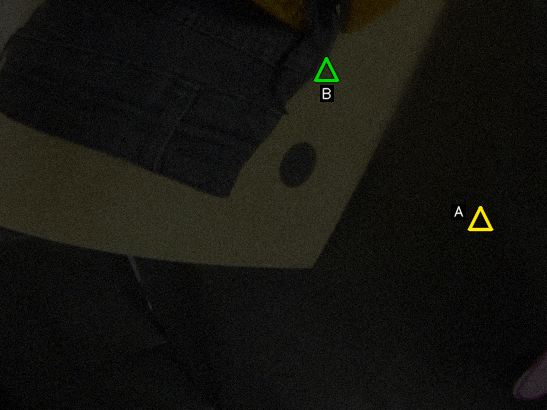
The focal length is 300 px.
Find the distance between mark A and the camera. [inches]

9.9 inches

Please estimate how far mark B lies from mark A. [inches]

9.4 inches

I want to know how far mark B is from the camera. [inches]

10.0 inches

